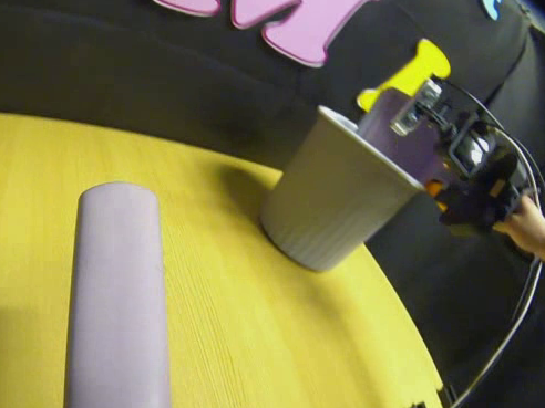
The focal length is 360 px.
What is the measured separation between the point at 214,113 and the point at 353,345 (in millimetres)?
554

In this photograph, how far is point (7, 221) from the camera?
33.2 centimetres

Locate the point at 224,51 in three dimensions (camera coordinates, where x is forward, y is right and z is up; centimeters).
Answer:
(61.8, -5.6, 32.7)

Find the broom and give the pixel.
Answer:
[116, 337]

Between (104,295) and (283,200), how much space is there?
0.52m

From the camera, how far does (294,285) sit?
0.55 metres

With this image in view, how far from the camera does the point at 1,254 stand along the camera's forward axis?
29.0cm

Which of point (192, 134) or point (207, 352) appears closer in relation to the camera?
point (207, 352)

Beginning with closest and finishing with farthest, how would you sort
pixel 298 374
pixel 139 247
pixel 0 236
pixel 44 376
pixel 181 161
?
pixel 139 247
pixel 44 376
pixel 0 236
pixel 298 374
pixel 181 161

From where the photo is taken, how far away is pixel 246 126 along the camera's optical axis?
2.543 feet

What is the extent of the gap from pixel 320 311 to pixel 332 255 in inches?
4.49

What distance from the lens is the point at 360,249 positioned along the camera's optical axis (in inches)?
33.82

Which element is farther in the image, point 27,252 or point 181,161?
point 181,161

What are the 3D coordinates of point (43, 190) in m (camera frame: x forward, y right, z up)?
(0.412, -0.306, 0.032)

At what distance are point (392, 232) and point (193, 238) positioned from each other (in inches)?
27.73

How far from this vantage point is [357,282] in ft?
2.31

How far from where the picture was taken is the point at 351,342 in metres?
0.53

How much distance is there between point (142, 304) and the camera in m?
0.11
